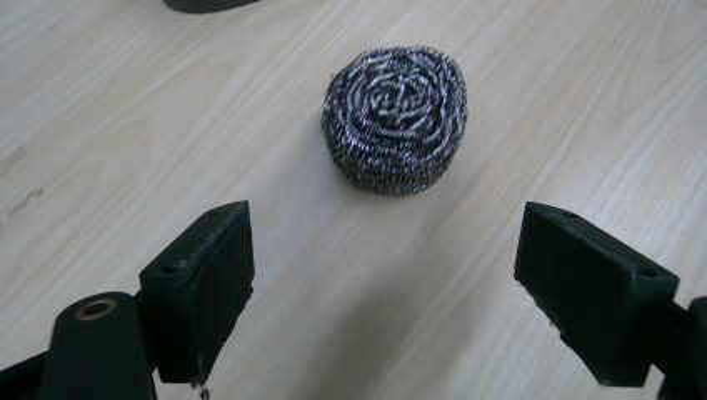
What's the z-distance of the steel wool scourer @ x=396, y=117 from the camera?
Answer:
Around 5.1 in.
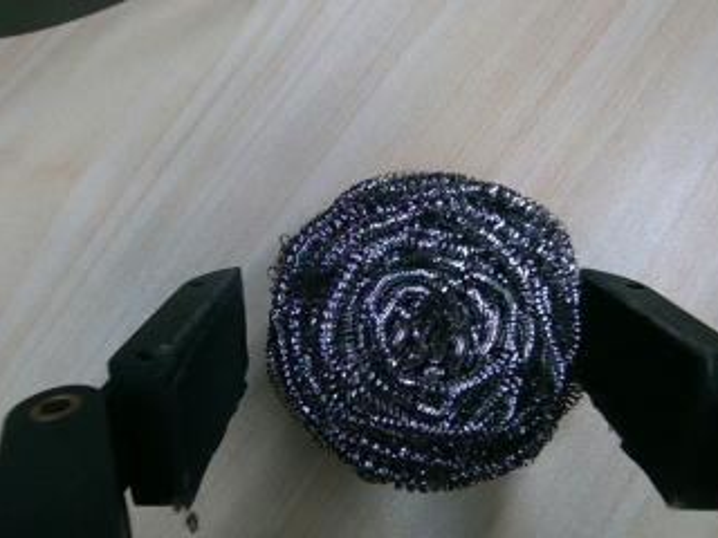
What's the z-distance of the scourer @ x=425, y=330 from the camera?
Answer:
Around 3.2 in.
